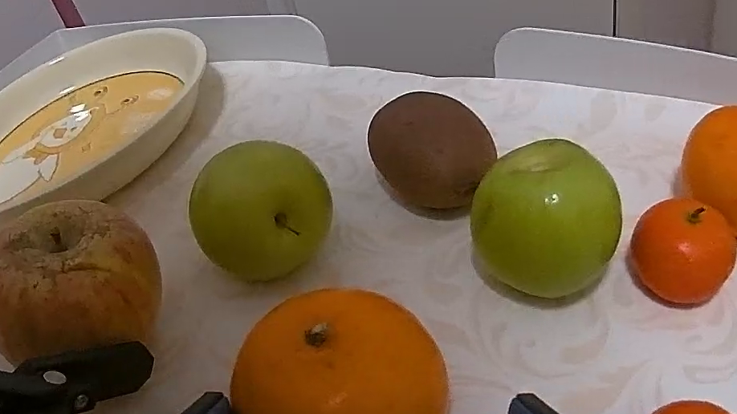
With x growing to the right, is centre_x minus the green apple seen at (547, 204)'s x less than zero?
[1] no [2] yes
[2] yes
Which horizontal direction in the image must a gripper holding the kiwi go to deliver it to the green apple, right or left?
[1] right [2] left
[1] right
